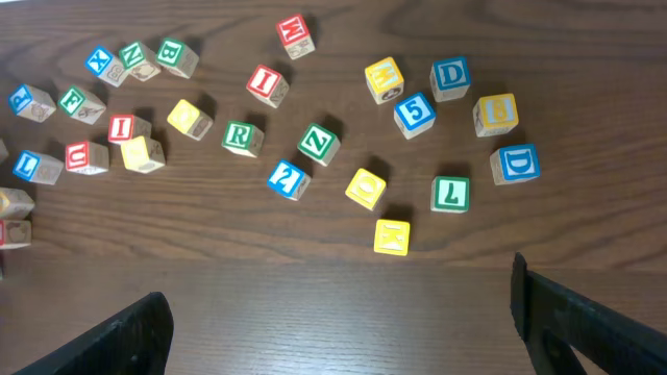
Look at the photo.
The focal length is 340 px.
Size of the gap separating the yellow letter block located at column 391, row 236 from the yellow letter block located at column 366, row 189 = 0.5 in
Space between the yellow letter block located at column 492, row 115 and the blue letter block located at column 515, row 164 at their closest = 0.6 in
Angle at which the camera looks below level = 78 degrees
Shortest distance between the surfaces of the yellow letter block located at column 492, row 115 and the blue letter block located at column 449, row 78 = 0.6 in
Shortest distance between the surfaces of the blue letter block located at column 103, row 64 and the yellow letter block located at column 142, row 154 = 3.6 in
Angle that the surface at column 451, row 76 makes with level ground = 1 degree
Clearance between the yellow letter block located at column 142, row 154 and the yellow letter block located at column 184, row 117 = 1.2 in
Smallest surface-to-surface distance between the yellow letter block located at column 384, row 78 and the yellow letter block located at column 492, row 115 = 2.8 in
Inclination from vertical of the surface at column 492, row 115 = 86 degrees
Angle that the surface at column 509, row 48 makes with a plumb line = 90 degrees
